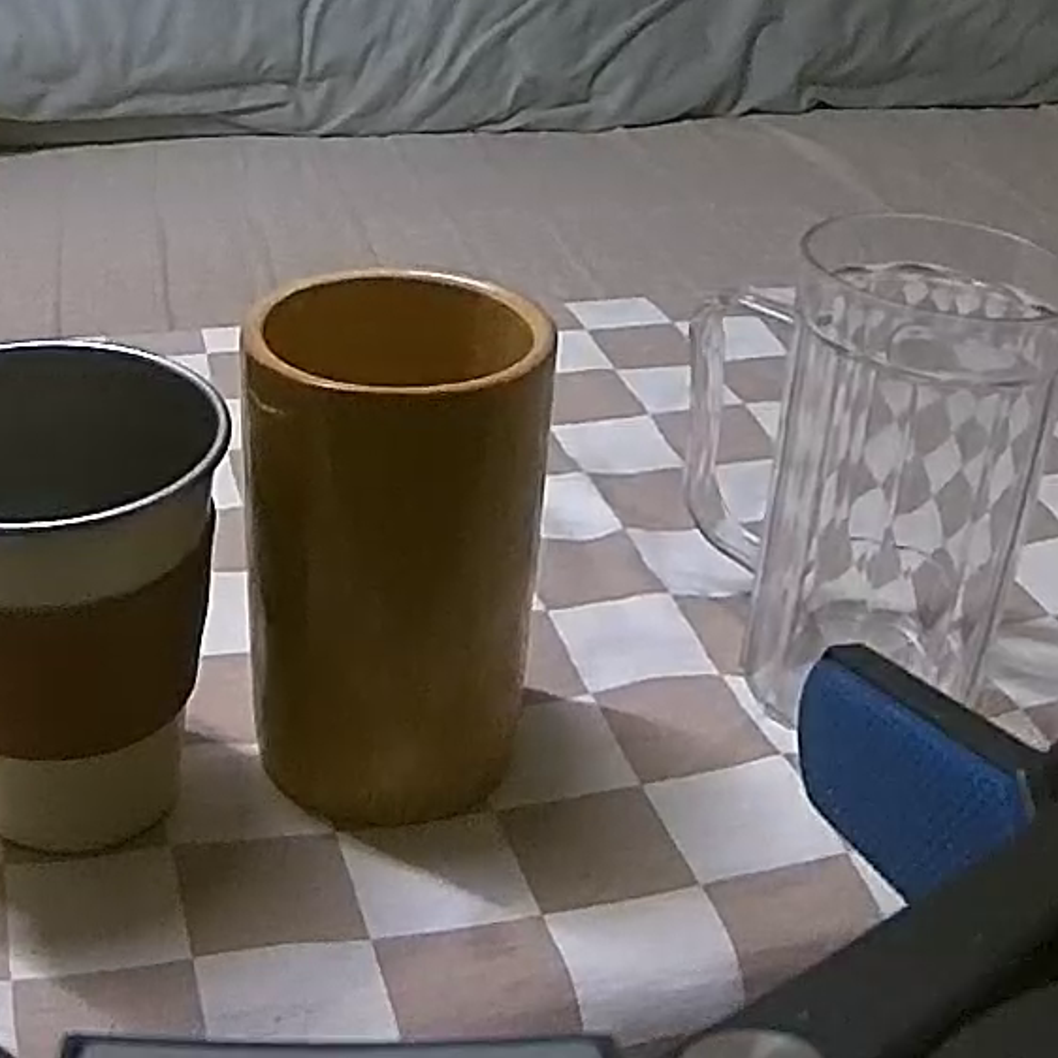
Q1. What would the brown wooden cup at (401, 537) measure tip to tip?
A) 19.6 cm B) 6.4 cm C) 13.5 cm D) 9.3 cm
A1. C) 13.5 cm

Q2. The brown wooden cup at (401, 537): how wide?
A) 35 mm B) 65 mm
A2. B) 65 mm

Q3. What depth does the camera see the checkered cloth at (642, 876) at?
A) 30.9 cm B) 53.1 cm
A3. A) 30.9 cm

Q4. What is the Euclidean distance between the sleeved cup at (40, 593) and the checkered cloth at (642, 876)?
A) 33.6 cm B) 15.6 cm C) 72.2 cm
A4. B) 15.6 cm

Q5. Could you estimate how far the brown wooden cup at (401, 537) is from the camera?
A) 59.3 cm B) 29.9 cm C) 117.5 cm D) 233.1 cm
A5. B) 29.9 cm

